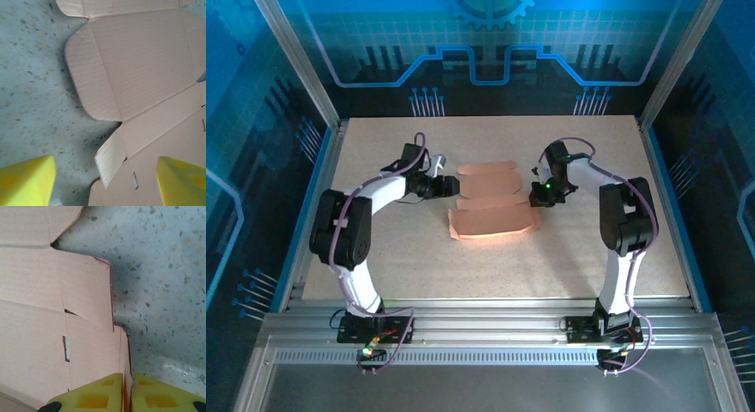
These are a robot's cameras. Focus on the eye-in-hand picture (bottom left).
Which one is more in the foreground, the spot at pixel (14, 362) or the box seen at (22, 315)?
The box seen at (22, 315).
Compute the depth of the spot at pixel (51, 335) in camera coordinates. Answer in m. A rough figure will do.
0.14 m.
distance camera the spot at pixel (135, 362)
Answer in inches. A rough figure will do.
4 in.
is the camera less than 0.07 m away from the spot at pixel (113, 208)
No.
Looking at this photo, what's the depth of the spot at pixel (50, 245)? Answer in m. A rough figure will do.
0.12 m.
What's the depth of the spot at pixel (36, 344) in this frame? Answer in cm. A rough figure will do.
15 cm.
